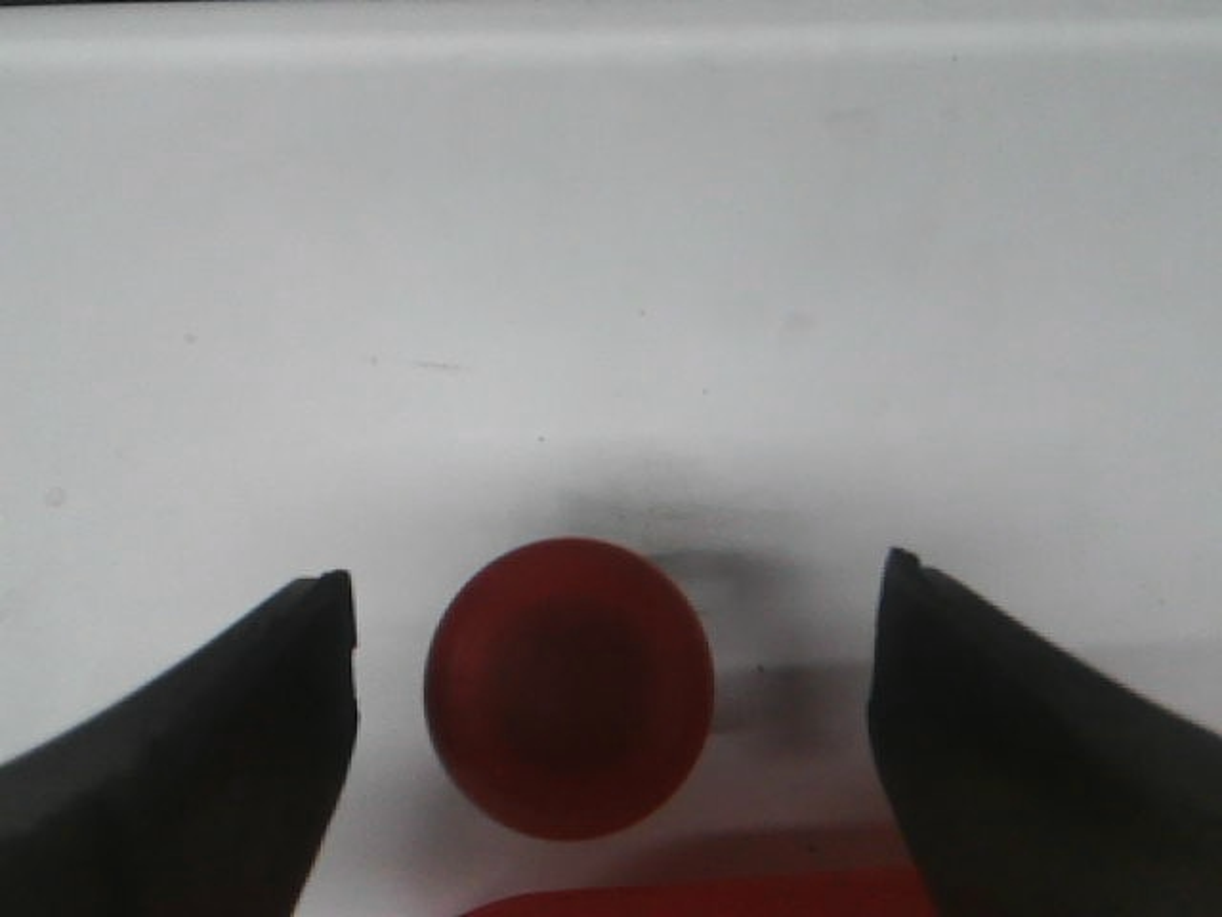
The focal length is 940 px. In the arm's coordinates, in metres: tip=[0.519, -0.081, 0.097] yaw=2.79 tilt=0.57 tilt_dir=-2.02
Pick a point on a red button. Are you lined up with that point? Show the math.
Red button: pixel (569, 667)
Spot straight below the gripper: (608, 688)
Gap right in the picture ~ -0.005 m
Gap up in the picture ~ 0.003 m
Picture right, in the arm's axes = (cos(yaw), sin(yaw)) = (cos(2.79), sin(2.79)) = (-0.939, 0.344)
Picture up, in the arm's axes = (-sin(yaw), cos(yaw)) = (-0.344, -0.939)
Move = gap right * picture right + gap up * picture up = -0.005 * (-0.939, 0.344) + 0.003 * (-0.344, -0.939) = (0.004, -0.005) m
Goal = tip + move = (0.519, -0.081) + (0.004, -0.005) = (0.523, -0.086) m
Distance to move = sqrt(0.004**2 + (-0.005)**2) = 0.006 m
Lined up (within 0.02 m)? 0.006 < 0.02, so yes
